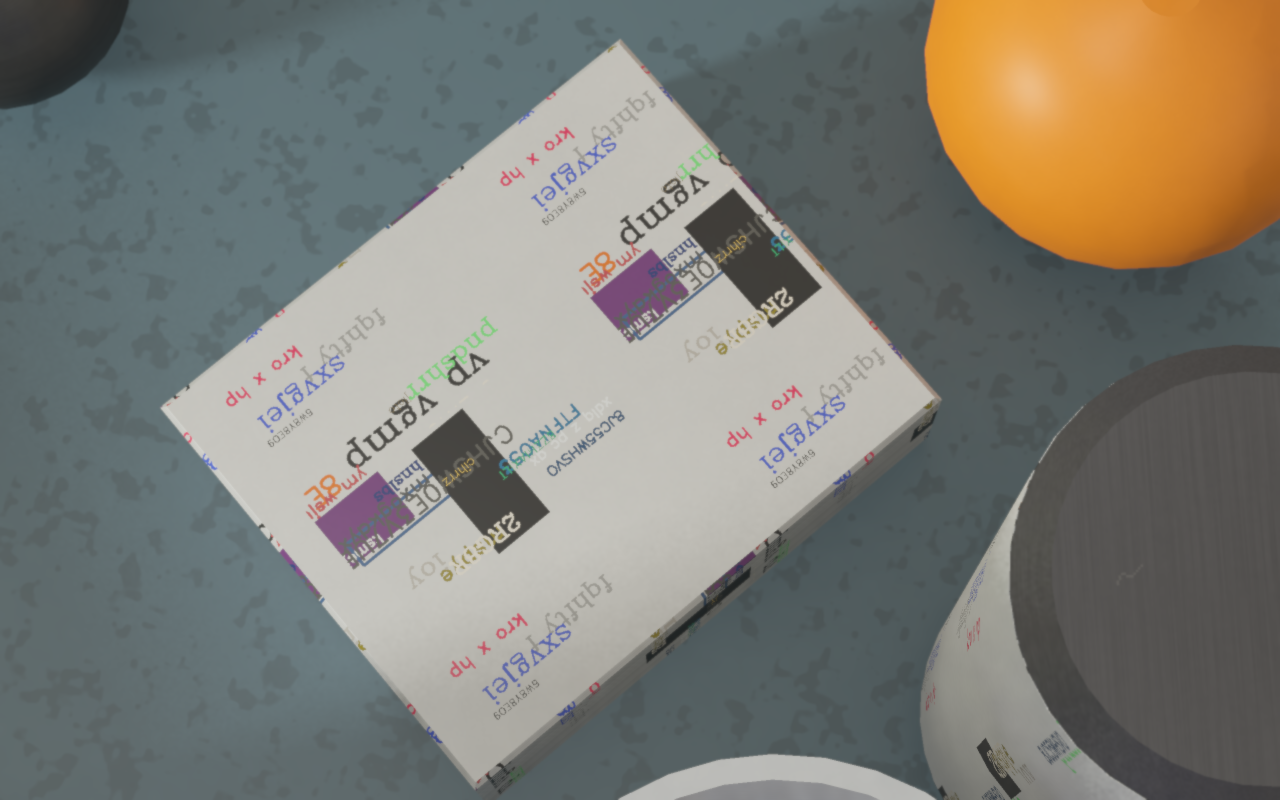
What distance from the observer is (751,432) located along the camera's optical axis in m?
0.42

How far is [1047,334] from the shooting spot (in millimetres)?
447

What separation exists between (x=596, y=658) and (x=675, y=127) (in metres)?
0.08

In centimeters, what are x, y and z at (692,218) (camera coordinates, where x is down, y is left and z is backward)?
(-2.7, -0.8, -42.4)

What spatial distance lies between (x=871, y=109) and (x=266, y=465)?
115 mm

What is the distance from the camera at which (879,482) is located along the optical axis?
442mm

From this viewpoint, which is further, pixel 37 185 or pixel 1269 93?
pixel 37 185

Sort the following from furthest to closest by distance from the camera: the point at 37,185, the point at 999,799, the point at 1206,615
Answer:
the point at 37,185 → the point at 999,799 → the point at 1206,615

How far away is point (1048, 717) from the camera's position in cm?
30.7

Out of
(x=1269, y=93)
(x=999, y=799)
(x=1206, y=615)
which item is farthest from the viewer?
(x=1269, y=93)

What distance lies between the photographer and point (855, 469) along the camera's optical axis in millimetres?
415

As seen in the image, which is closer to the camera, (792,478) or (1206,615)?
(1206,615)

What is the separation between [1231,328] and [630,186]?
10.0cm

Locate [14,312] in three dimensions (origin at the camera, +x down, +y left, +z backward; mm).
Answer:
(-14, 100, -451)

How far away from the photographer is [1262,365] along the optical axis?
0.31 metres

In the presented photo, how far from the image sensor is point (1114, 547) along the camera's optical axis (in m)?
0.30

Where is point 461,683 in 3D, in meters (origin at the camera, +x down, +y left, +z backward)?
(0.041, 0.026, -0.409)

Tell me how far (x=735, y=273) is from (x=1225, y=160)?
0.241ft

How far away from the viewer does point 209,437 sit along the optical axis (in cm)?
41.8

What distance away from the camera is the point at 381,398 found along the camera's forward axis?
0.42 meters

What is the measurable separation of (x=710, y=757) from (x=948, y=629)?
56 millimetres

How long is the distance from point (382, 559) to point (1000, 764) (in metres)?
0.10

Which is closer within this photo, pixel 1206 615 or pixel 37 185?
pixel 1206 615
